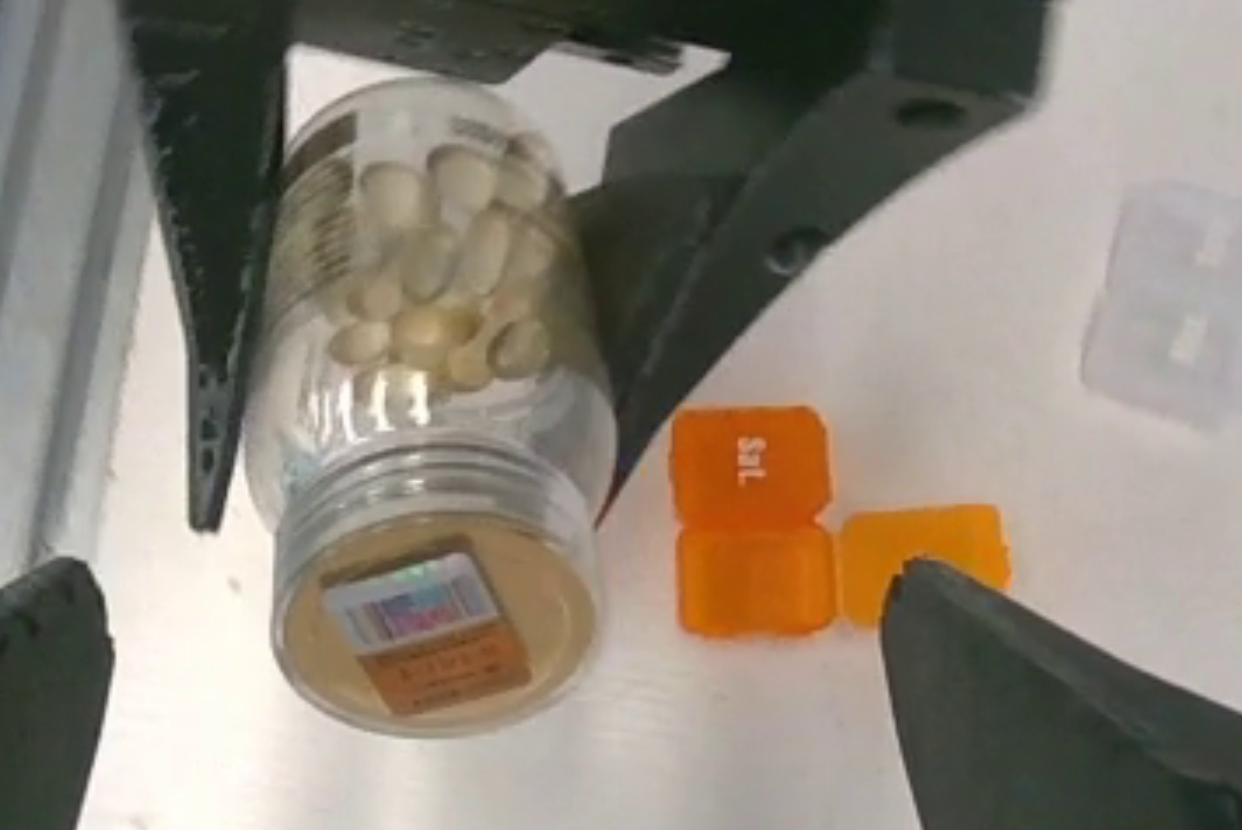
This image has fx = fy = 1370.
* **object width the bottle:** 48 millimetres
* **the small translucent orange container at (743, 579) - width:** 26 millimetres
* **the small translucent orange container at (743, 579) measured length:** 38 millimetres
* **camera depth of the small translucent orange container at (743, 579):** 341 millimetres
* **spatial distance the bottle at (432, 422) to the small translucent orange container at (743, 579):** 193 millimetres
